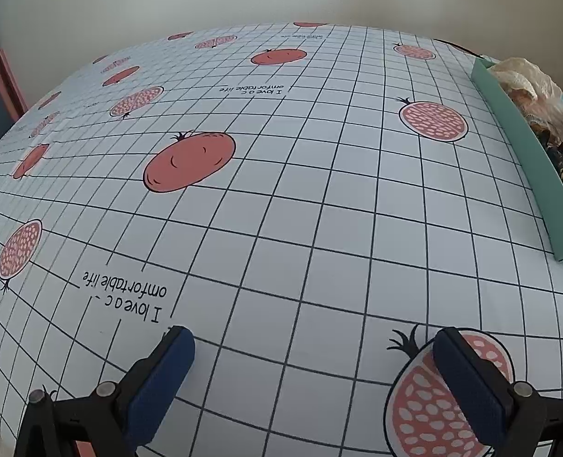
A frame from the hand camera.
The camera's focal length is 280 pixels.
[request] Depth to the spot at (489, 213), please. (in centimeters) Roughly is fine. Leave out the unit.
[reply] 14
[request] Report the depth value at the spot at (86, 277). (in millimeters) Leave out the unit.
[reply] 143
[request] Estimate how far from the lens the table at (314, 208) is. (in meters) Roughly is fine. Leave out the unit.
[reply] 0.15
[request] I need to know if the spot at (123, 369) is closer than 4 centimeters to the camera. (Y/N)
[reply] N
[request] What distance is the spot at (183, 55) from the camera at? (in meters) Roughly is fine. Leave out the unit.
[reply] 0.38
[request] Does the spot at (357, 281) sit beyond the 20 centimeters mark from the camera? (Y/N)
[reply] N
